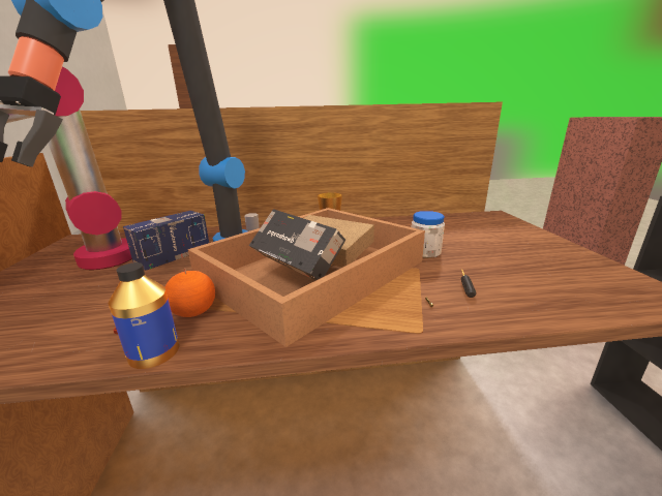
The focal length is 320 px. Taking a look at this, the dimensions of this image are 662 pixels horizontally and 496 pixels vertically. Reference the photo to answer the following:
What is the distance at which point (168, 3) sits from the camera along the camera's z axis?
0.59 m

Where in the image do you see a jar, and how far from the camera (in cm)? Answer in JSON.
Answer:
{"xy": [431, 231], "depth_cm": 72.8}

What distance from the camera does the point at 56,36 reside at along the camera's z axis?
1.398 feet

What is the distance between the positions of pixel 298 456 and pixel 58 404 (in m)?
0.73

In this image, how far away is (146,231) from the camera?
2.341 feet

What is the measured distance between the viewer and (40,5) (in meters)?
0.41

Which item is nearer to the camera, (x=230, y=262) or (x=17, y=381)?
(x=17, y=381)

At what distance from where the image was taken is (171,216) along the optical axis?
2.629ft

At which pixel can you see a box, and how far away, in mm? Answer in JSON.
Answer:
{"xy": [166, 238], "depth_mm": 751}

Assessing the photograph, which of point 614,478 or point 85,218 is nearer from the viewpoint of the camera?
point 85,218

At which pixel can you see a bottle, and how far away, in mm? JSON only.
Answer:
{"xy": [143, 318], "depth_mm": 418}

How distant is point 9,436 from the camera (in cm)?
74.2

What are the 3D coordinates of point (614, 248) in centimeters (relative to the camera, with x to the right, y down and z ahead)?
(182.9, 0.3, 207.3)

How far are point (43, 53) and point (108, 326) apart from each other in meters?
0.40

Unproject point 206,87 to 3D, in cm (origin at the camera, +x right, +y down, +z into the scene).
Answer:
(-25.8, -33.3, 66.7)

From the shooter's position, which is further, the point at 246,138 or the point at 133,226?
the point at 246,138

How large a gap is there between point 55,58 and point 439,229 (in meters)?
0.72

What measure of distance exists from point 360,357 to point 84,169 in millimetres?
693

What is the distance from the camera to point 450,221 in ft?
3.32

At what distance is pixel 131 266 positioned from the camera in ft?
1.40
